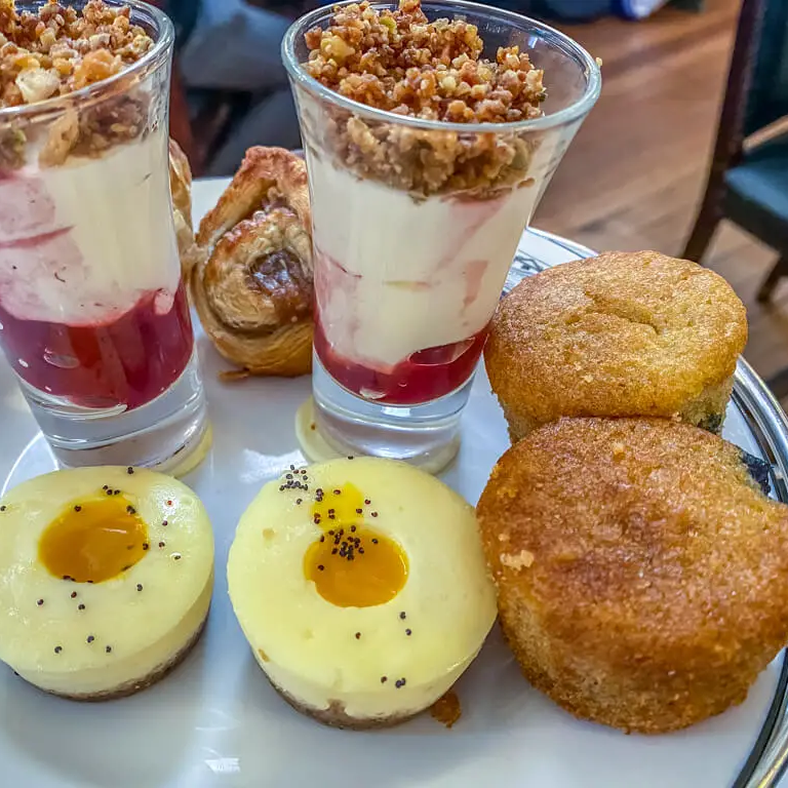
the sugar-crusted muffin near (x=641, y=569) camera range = 17.7 centimeters
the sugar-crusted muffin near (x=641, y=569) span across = 5.2 centimeters
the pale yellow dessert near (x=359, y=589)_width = 4.4 centimeters
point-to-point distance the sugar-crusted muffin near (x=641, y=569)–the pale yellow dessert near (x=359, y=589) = 4.4 centimeters
